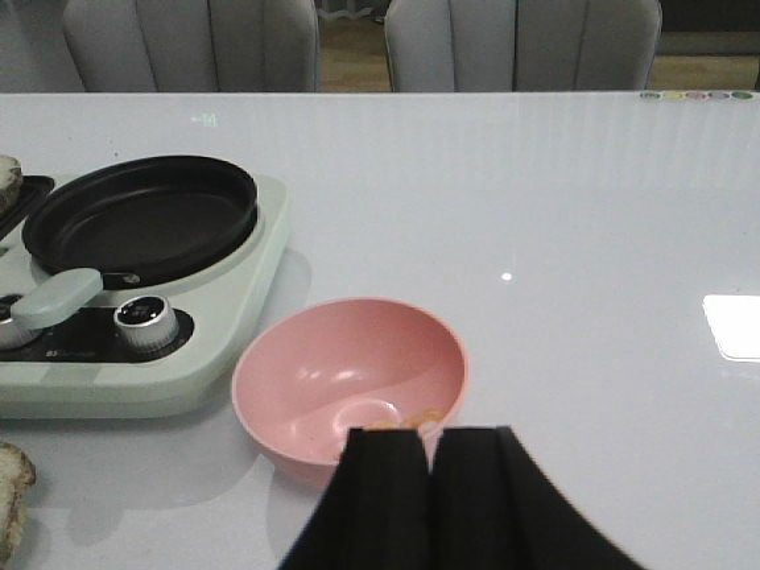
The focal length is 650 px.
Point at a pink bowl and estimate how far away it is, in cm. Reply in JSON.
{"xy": [345, 363], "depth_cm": 42.0}
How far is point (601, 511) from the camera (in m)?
0.361
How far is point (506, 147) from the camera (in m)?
0.727
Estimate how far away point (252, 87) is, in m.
1.308
